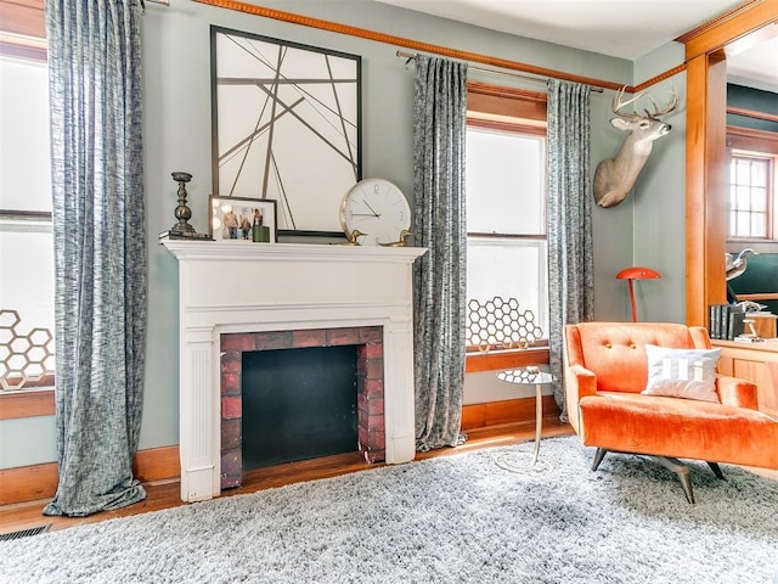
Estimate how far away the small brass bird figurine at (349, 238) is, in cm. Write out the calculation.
Opposite edges: (329, 243), (362, 243)
Real size ≈ 20.1 cm
Apparent size = 362 - 329 = 33 px
Focal length ≈ 440 px
Distance = focal length * real size / apparent size = 440 * 20.1 / 33 = 268.0 cm
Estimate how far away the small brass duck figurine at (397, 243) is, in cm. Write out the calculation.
Opposite edges: (380, 245), (410, 230)
Real size ≈ 21.6 cm
Apparent size = sqrt((410 - 380)^2 + (245 - 230)^2) = 34 px
Distance = focal length * real size / apparent size = 440 * 21.6 / 34 = 279.5 cm
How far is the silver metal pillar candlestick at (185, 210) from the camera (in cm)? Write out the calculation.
Opposite edges: (184, 171), (184, 239)
Real size ≈ 36.1 cm
Apparent size = 239 - 171 = 68 px
Distance = focal length * real size / apparent size = 440 * 36.1 / 68 = 233.6 cm
